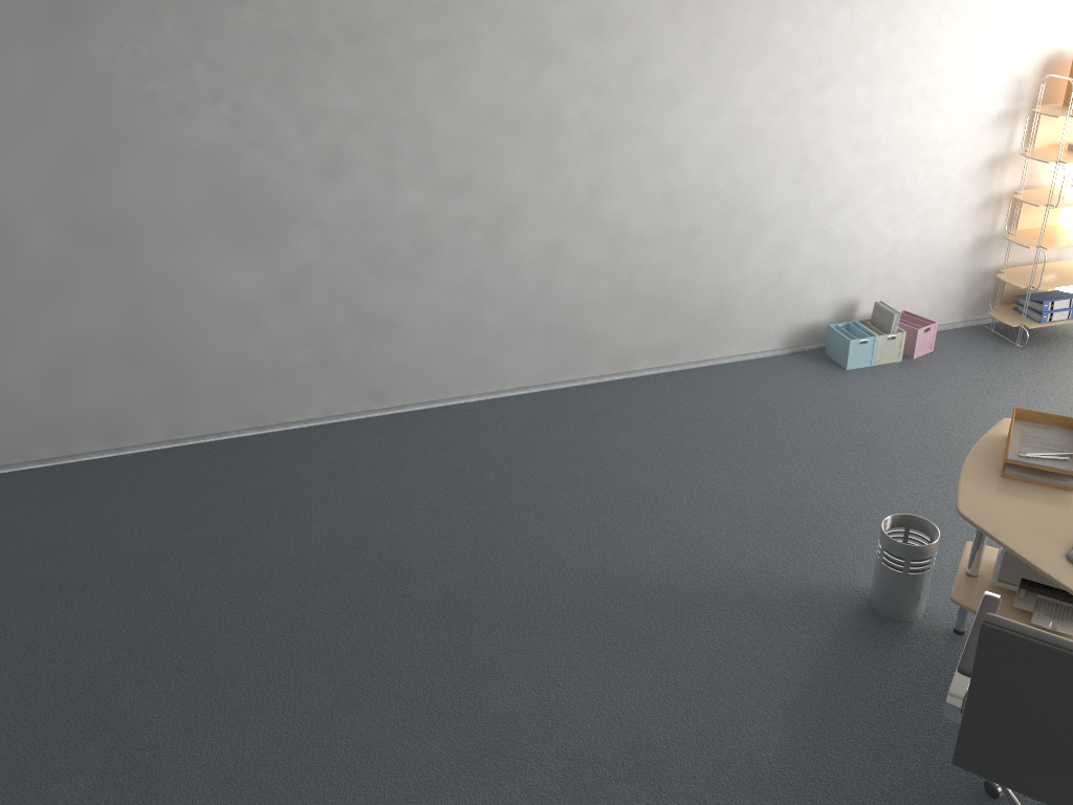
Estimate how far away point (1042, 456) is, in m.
3.106
